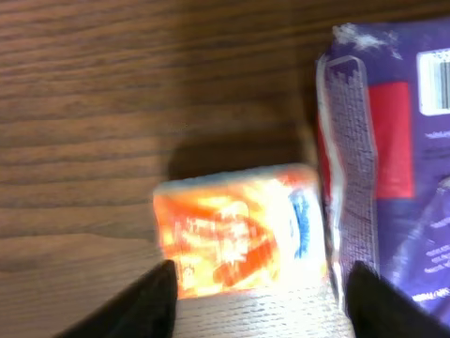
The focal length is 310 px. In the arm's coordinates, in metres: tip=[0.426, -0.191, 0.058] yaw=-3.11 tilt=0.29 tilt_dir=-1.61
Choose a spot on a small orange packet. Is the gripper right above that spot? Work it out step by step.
Small orange packet: pixel (240, 231)
Spot straight below the gripper: (255, 235)
Offset right in the picture ≈ -0.007 m
Offset up in the picture ≈ 0.002 m
Picture right, in the arm's axes = (cos(yaw), sin(yaw)) = (cos(-3.11), sin(-3.11)) = (-1.000, -0.032)
Picture up, in the arm's axes = (-sin(yaw), cos(yaw)) = (0.032, -1.000)
Move = offset right × picture right + offset up × picture up = -0.007 × (-1.000, -0.032) + 0.002 × (0.032, -1.000) = (0.007, -0.002) m
Goal = tip + move = (0.426, -0.191) + (0.007, -0.002) = (0.433, -0.193) m
Length of the move = √(0.007² + (-0.002)²) = 0.007 m
Lined up (within 0.02 m)? 0.007 < 0.02, so yes
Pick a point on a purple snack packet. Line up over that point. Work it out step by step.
Purple snack packet: pixel (438, 87)
Spot straight below the gripper: (255, 235)
Offset right in the picture ≈ 0.054 m
Offset up in the picture ≈ 0.059 m
Picture right, in the arm's axes = (cos(yaw), sin(yaw)) = (cos(-3.11), sin(-3.11)) = (-1.000, -0.032)
Picture up, in the arm's axes = (-sin(yaw), cos(yaw)) = (0.032, -1.000)
Move = offset right × picture right + offset up × picture up = 0.054 × (-1.000, -0.032) + 0.059 × (0.032, -1.000) = (-0.052, -0.061) m
Goal = tip + move = (0.426, -0.191) + (-0.052, -0.061) = (0.374, -0.252) m
Length of the move = √((-0.052)² + (-0.061)²) = 0.080 m
Lined up to begin with (within 0.02 m)? 0.080 ≥ 0.02, so no
